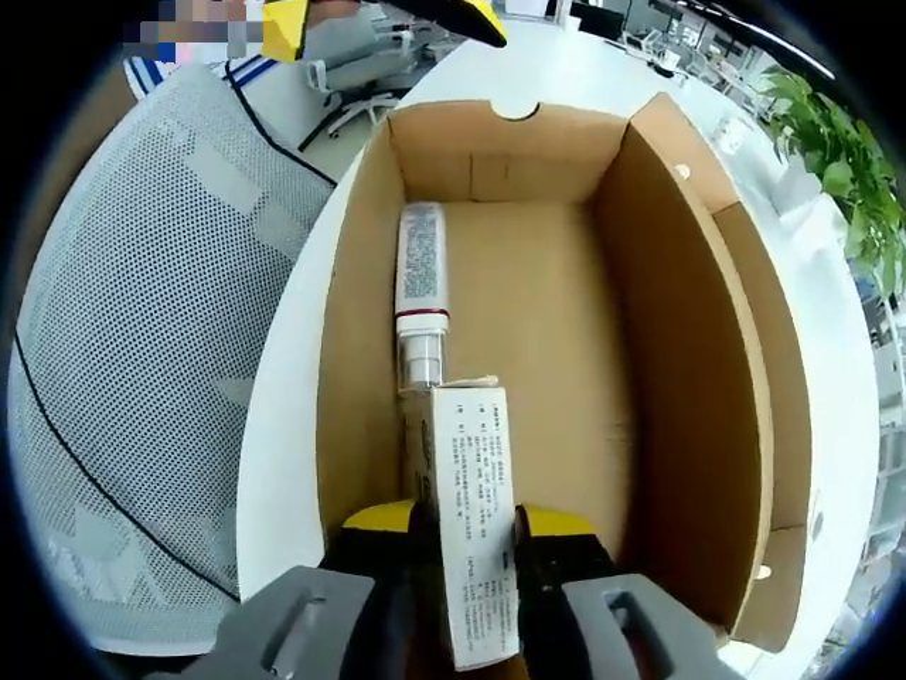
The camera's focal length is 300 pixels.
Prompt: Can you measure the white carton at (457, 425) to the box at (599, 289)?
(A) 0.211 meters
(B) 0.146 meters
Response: B

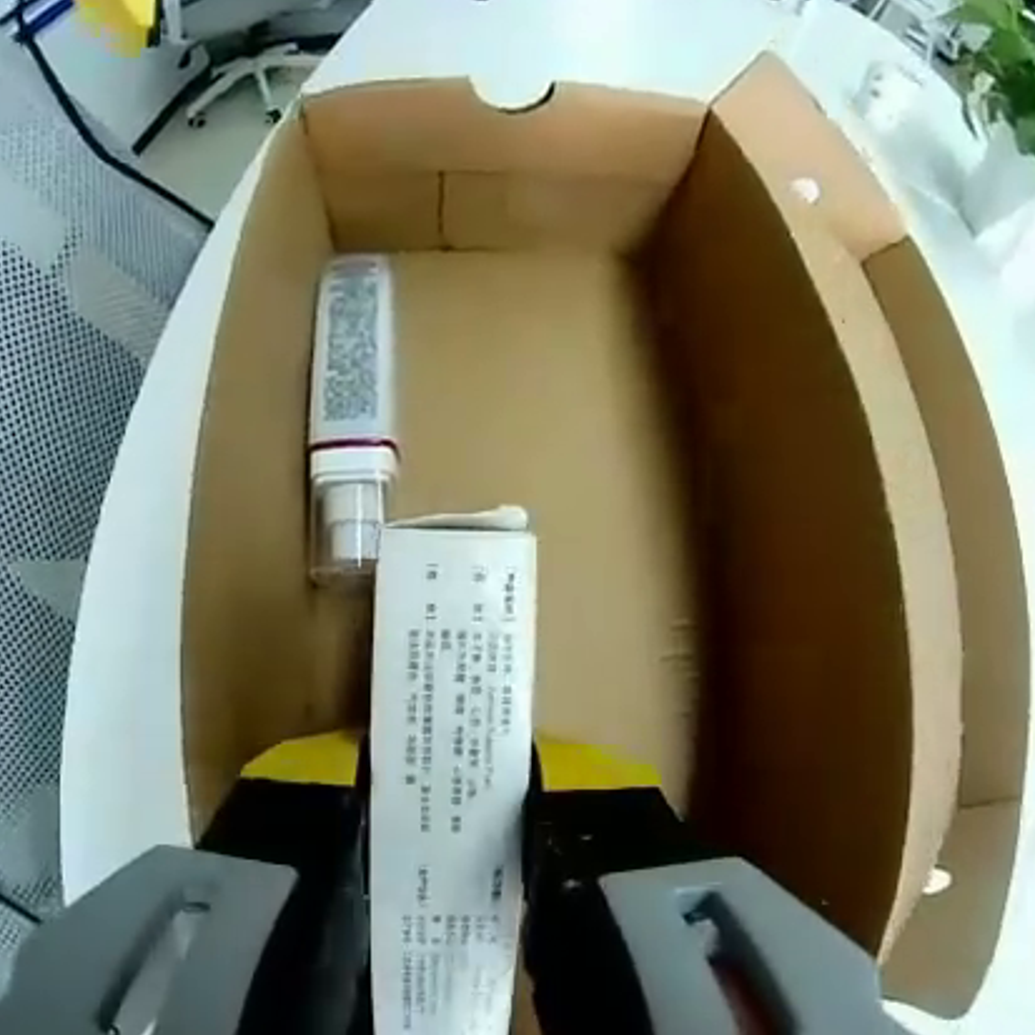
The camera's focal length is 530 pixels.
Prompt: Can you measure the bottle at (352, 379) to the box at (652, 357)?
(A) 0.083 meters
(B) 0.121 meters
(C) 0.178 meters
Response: B

